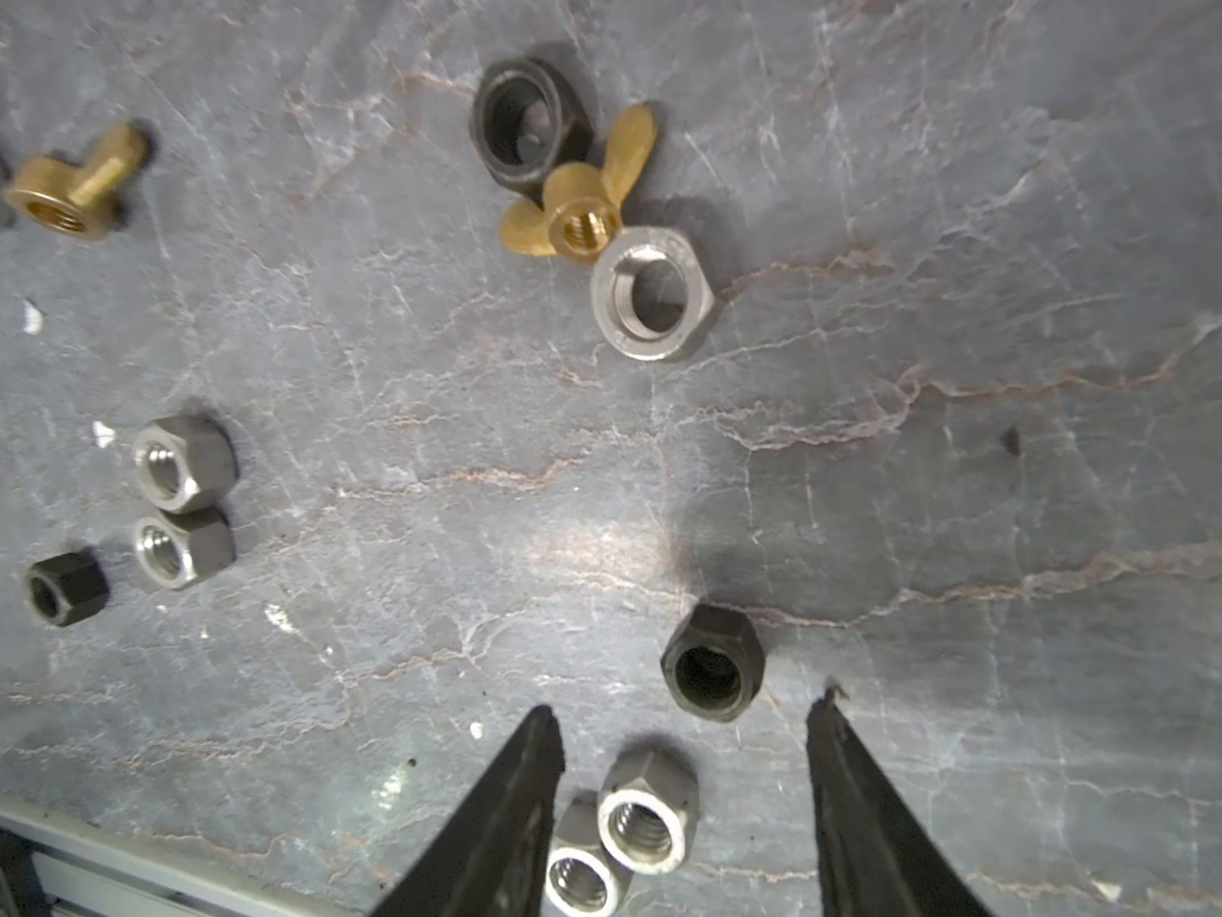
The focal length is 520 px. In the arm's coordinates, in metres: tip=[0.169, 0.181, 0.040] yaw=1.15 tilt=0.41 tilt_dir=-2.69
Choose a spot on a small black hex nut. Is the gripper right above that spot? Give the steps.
Small black hex nut: at (713, 663)
Going straight down, the gripper lands at: (705, 658)
Error right in the picture ≈ 0.001 m
Error up in the picture ≈ -0.004 m
Picture right, in the arm's axes = (cos(yaw), sin(yaw)) = (cos(1.15), sin(1.15)) = (0.408, 0.913)
Picture up, in the arm's axes = (-sin(yaw), cos(yaw)) = (-0.913, 0.408)
Move = error right * picture right + error up * picture up = 0.001 * (0.408, 0.913) + (-0.004) * (-0.913, 0.408) = (0.004, -0.001) m
Target = tip + move = (0.169, 0.181) + (0.004, -0.001) = (0.173, 0.180) m
Distance to move = sqrt(0.004^2 + (-0.001)^2) = 0.004 m
Lined up (within 0.02 m)? 0.004 < 0.02, so yes
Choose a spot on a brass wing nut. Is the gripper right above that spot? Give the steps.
Brass wing nut: at (570, 227)
Going straight down, the gripper lands at: (705, 658)
Error right in the picture ≈ -0.027 m
Error up in the picture ≈ 0.087 m
Picture right, in the arm's axes = (cos(yaw), sin(yaw)) = (cos(1.15), sin(1.15)) = (0.408, 0.913)
Picture up, in the arm's axes = (-sin(yaw), cos(yaw)) = (-0.913, 0.408)
Move = error right * picture right + error up * picture up = -0.027 * (0.408, 0.913) + 0.087 * (-0.913, 0.408) = (-0.090, 0.011) m
Target = tip + move = (0.169, 0.181) + (-0.090, 0.011) = (0.079, 0.192) m
Distance to move = sqrt((-0.090)^2 + 0.011^2) = 0.091 m
Lined up (within 0.02 m)? 0.091 >= 0.02, so no
